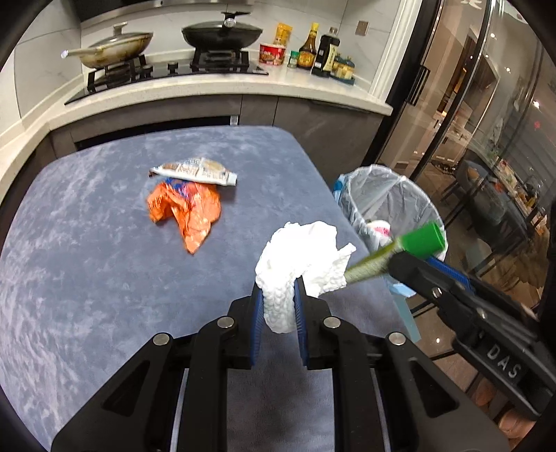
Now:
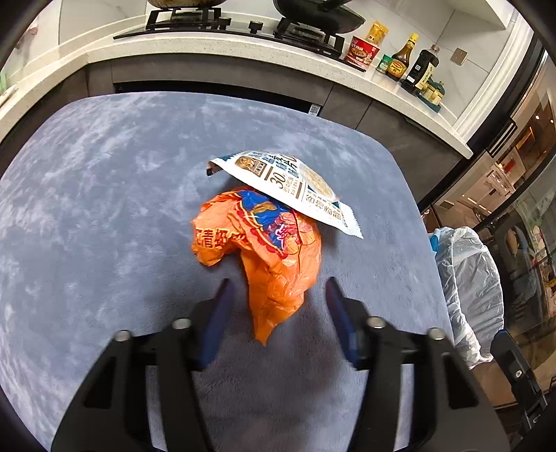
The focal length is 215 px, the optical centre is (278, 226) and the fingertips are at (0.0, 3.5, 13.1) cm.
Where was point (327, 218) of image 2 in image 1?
[214, 181]
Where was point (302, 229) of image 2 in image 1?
[200, 189]
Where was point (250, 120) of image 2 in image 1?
[177, 144]
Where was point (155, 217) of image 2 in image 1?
[129, 212]
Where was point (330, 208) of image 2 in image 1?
[218, 175]
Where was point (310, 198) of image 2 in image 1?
[204, 173]
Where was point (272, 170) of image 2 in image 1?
[182, 166]
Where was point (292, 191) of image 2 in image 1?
[192, 173]
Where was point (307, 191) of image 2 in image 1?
[202, 171]
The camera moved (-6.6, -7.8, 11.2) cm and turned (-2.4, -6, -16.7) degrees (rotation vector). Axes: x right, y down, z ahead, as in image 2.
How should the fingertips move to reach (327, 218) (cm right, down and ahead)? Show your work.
Match in image 1: (214, 181)
Lens distortion: too large to triangulate
Depth by eye: about 14.1 cm
Right of the camera = (x - centre x) * depth / focal length = (327 - 278) * 14.1 / 215 = 3.2 cm
Down from the camera = (y - centre y) * depth / focal length = (218 - 226) * 14.1 / 215 = -0.5 cm
Offset = (right, down, depth) - fingertips = (3.2, -0.5, 14.1) - (0.0, 3.5, 13.1) = (3.2, -4.0, 1.0) cm
Would the fingertips close on that exact spot? no
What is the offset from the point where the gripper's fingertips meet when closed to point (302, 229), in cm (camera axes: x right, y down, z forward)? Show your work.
Match in image 1: (200, 189)
Lens distortion: too large to triangulate
Depth by eye: about 13.7 cm
Right of the camera = (x - centre x) * depth / focal length = (302 - 278) * 13.7 / 215 = 1.5 cm
Down from the camera = (y - centre y) * depth / focal length = (229 - 226) * 13.7 / 215 = 0.2 cm
Offset = (right, down, depth) - fingertips = (1.5, 0.2, 13.7) - (0.0, 3.5, 13.1) = (1.5, -3.3, 0.6) cm
Would the fingertips close on that exact spot? no
